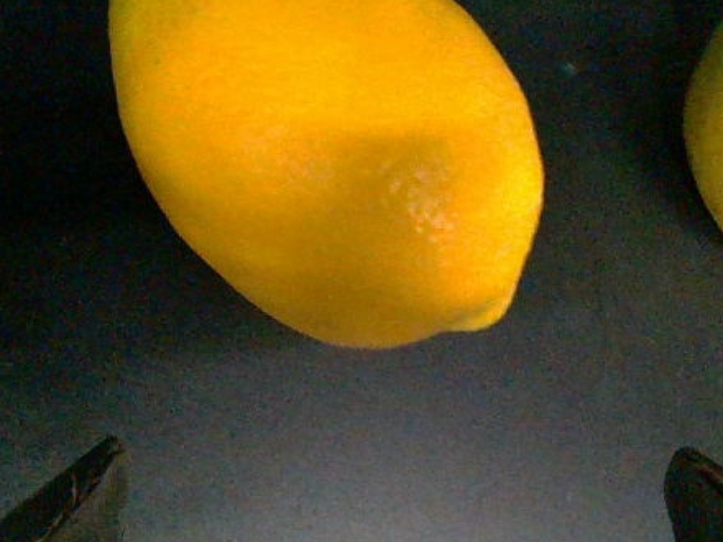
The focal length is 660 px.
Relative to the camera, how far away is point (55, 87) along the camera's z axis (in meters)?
0.139

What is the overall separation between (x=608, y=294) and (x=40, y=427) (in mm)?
148

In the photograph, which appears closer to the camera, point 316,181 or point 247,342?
point 316,181

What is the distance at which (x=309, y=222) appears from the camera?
0.316 feet

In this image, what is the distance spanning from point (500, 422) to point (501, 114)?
0.091 m

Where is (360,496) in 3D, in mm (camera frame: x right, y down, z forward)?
(0, 55, 155)

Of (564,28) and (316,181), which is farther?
(564,28)

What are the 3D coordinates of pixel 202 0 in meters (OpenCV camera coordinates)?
(-0.023, -0.039, 0.096)

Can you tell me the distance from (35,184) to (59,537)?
0.085 meters

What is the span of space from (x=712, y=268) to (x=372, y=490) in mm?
122

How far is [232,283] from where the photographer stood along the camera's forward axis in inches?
4.52

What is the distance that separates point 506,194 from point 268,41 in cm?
4.3

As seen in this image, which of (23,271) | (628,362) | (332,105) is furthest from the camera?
(628,362)

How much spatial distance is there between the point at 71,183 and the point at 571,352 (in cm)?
13.1

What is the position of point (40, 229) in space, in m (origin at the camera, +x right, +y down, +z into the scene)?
(-0.067, -0.009, 0.136)

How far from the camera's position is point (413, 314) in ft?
0.350

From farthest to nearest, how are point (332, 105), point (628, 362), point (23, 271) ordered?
point (628, 362)
point (23, 271)
point (332, 105)

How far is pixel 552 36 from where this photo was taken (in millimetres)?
184

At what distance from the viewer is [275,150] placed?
0.308 ft

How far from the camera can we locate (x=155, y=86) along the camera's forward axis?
0.098 metres

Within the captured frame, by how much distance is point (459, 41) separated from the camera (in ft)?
0.345

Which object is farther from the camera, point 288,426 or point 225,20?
point 288,426

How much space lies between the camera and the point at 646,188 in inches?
7.51
